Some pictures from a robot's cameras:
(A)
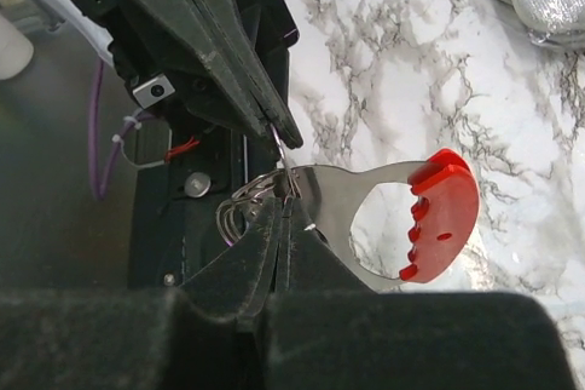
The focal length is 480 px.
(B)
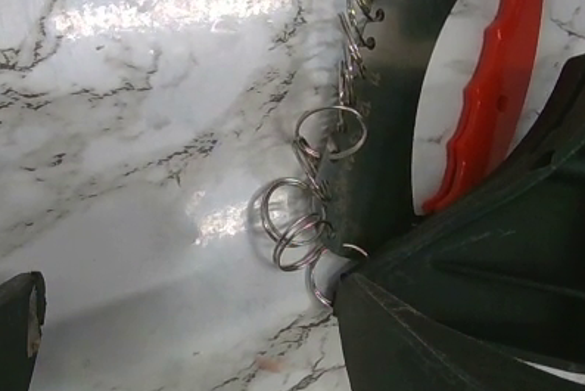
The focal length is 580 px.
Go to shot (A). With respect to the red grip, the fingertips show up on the left side of the frame.
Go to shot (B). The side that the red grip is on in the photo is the right.
